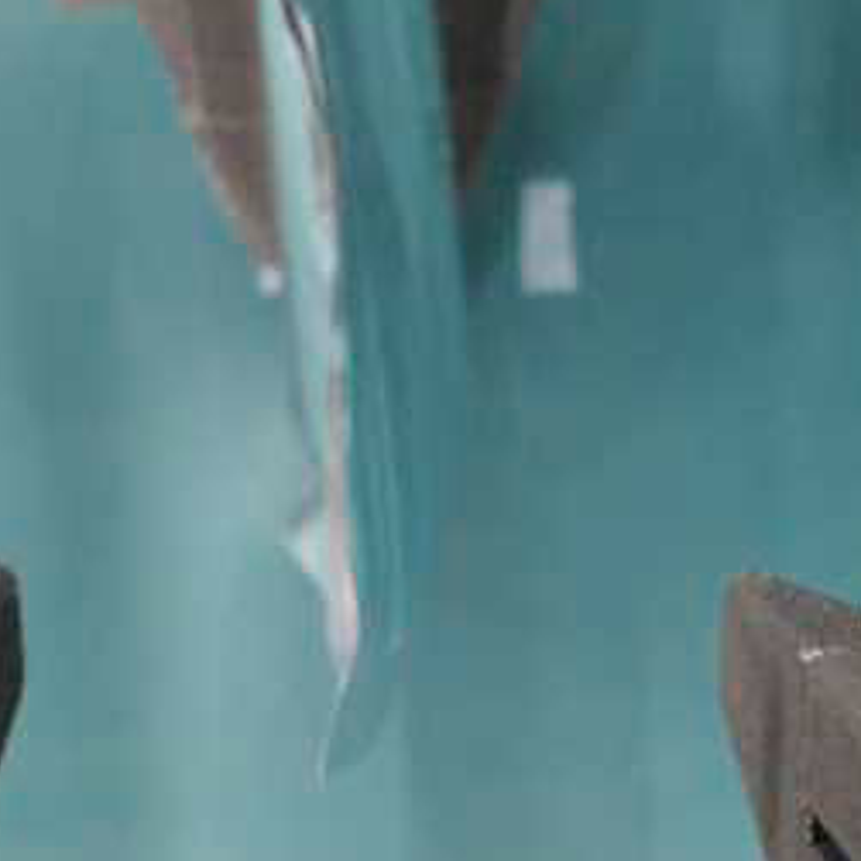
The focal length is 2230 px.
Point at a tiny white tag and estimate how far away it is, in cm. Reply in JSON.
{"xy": [543, 200], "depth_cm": 36.9}
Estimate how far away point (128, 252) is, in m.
0.363
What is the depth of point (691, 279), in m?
0.372
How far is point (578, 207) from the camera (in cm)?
37.0
